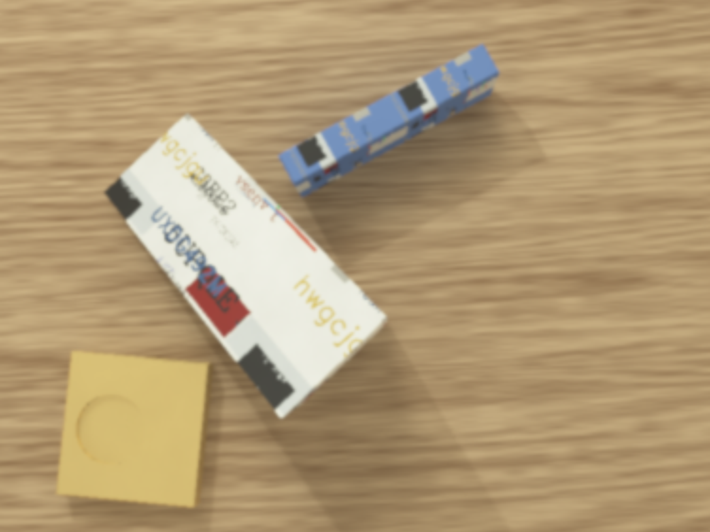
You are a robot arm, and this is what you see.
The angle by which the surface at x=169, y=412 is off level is 0°.
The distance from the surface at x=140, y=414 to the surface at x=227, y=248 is 9.3 centimetres.
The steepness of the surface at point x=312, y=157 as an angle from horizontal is 1°.
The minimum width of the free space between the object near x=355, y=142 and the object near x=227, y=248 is 1.1 centimetres.
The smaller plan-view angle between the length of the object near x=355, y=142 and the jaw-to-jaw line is 29°.
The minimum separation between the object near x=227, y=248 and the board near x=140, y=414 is 1.8 centimetres.
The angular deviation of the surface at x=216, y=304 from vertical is 57°.
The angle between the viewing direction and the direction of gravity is 5°.
